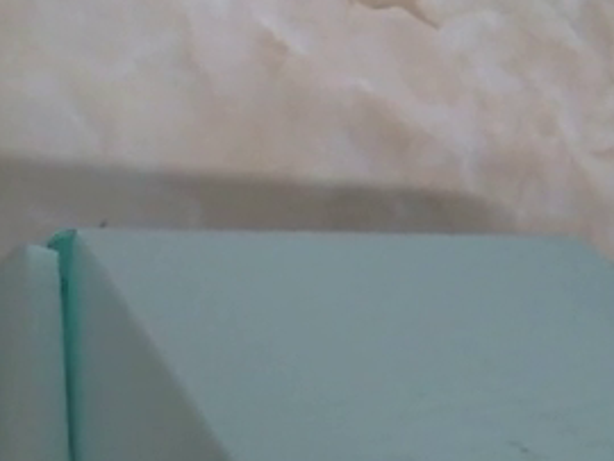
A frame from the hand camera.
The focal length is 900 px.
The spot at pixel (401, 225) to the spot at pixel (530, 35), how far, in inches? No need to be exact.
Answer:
4 inches
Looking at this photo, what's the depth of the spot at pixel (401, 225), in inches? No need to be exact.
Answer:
10 inches
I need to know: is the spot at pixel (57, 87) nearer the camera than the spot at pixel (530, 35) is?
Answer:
yes
